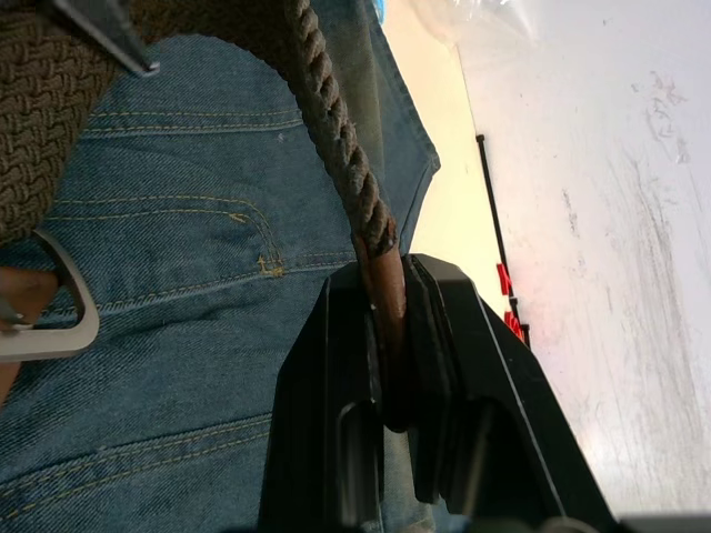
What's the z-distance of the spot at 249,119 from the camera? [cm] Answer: around 25.4 centimeters
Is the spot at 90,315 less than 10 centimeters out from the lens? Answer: no
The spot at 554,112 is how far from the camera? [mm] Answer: around 586 millimeters
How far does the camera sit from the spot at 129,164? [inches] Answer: around 7.4 inches
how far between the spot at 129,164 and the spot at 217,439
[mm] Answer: around 129 millimeters
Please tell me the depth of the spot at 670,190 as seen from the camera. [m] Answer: around 0.530 meters
